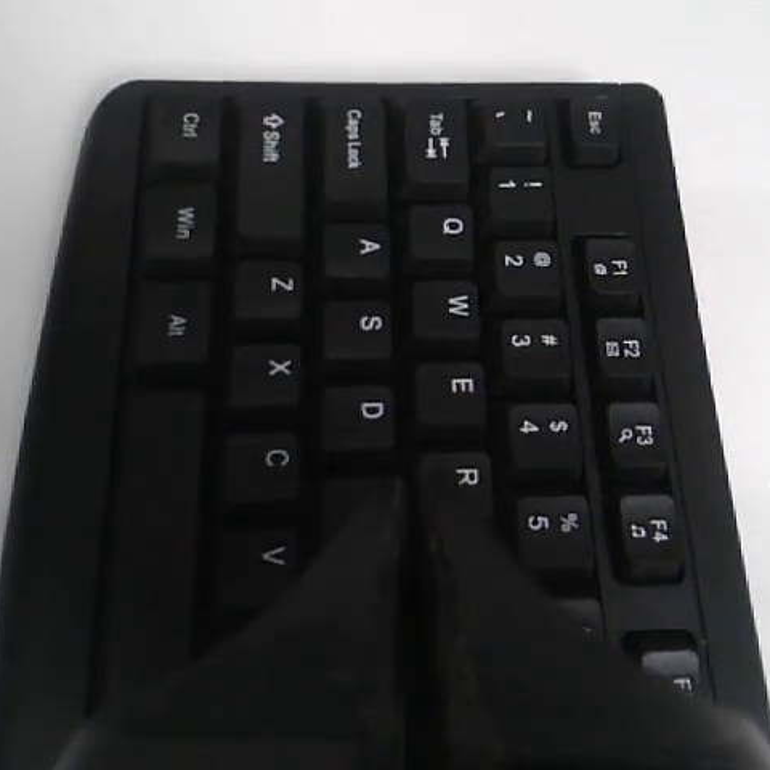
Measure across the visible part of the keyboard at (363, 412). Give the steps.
True size ~ 14.4 cm
Endpoints: (26, 429), (711, 395)
Size in pixels = sqrt((711 - 26)**2 + (429 - 395)**2) = 686 px
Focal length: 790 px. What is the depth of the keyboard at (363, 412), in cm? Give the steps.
Depth = focal length * true size / size in pixels = 790 * 14.4 / 686 = 16.6 cm
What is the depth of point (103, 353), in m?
0.17
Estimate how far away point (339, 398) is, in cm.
16.2
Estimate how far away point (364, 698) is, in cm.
5.8
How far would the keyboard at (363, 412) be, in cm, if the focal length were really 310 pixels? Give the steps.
Depth = focal length * true size / size in pixels = 310 * 14.4 / 686 = 6.5 cm
